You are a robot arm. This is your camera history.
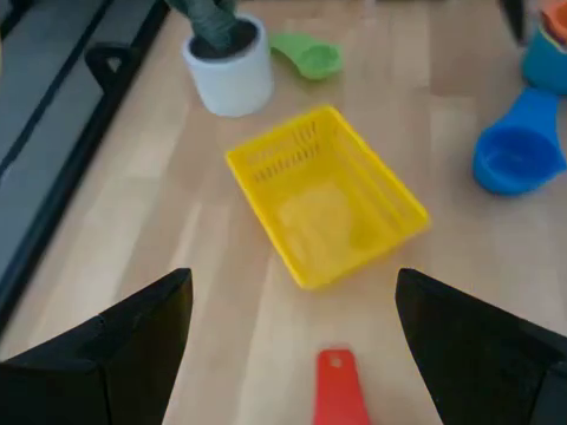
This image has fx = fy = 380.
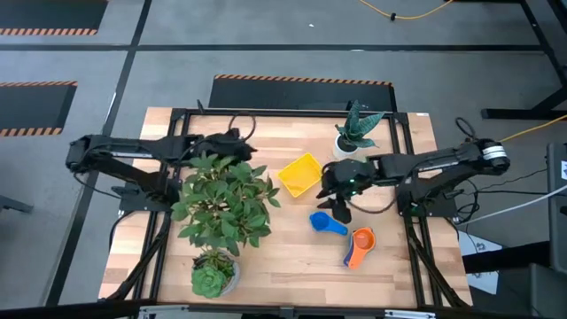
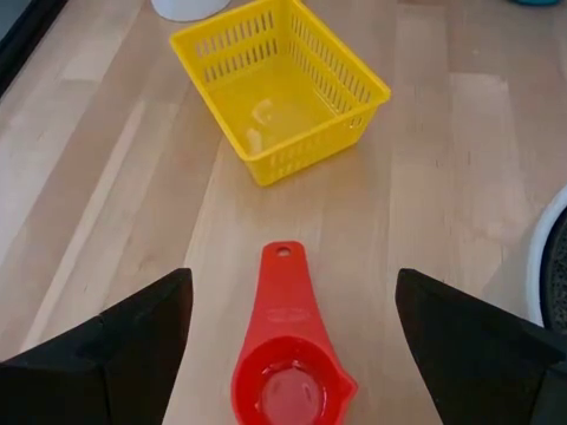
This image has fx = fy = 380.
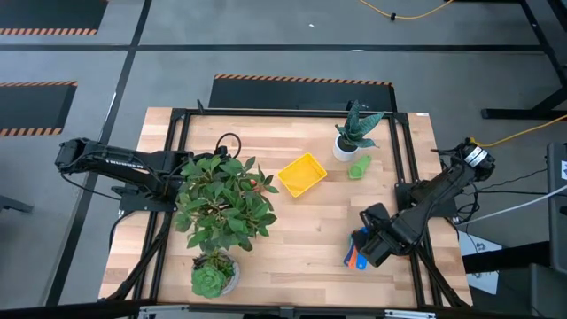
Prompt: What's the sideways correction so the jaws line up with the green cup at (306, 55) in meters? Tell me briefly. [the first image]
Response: Just about 0.049 meters to the right.

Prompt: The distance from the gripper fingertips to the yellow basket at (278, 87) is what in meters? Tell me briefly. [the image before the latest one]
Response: Approximately 0.276 meters.

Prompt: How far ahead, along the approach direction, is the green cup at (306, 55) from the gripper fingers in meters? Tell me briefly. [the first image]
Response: Around 0.410 meters to go.

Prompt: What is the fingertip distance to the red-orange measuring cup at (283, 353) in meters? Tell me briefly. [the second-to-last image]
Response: 0.127 meters away.

